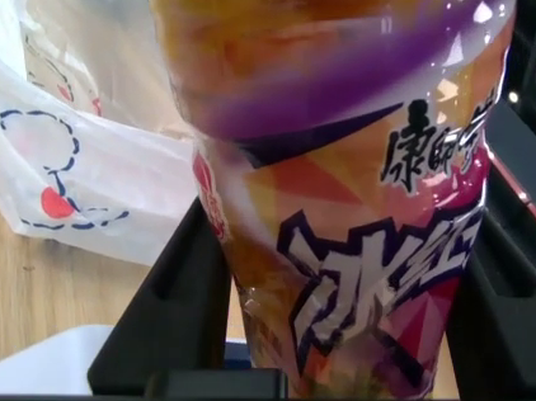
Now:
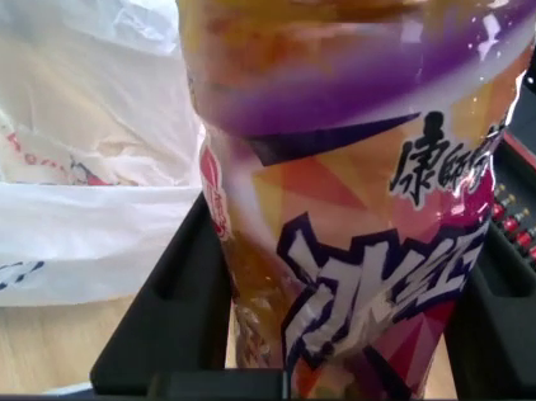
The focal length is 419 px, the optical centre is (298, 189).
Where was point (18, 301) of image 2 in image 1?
[92, 246]
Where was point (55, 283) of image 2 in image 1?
[132, 236]
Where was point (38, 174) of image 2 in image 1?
hidden
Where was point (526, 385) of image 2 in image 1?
on the gripper
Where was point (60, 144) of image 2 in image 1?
[131, 119]
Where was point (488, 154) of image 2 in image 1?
on the gripper
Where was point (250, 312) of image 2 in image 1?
on the gripper
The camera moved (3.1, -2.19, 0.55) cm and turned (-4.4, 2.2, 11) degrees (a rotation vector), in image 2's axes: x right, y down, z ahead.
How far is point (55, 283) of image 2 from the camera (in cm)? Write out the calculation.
Match in image 1: (132, 236)
Lens distortion: small
With the camera's turn undone = (132, 236) rotated by (4.4, -2.2, -11) degrees = (124, 237)
Shift in x = 124 - 55 = 69 px
Pixels from centre = 124 - 298 = -174 px
Depth = (focal length * move right - pixels from centre * move ahead) / shift = (419 * 3.1 - (-174) * 0.55) / 69 = (1298.9 - (-95.7)) / 69 = 1394.6 / 69 = 20.2 cm
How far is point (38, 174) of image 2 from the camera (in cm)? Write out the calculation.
Match in image 1: hidden, so can't triangulate
Depth ≈ 31.3 cm
